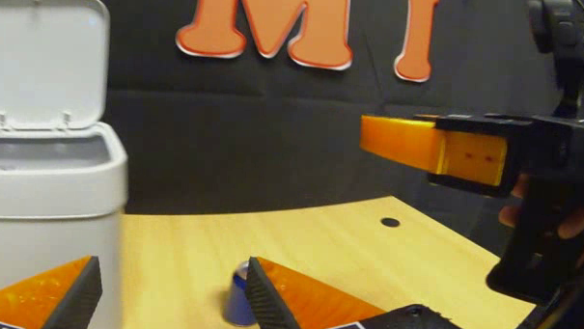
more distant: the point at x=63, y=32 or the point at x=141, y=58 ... The point at x=141, y=58
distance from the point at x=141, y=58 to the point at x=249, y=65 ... 8 inches
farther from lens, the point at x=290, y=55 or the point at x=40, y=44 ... The point at x=290, y=55
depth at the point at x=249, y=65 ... 21 inches
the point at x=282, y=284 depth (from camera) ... 5 inches
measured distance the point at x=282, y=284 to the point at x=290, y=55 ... 20 inches
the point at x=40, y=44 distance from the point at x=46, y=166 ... 8 inches
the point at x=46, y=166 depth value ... 13 inches
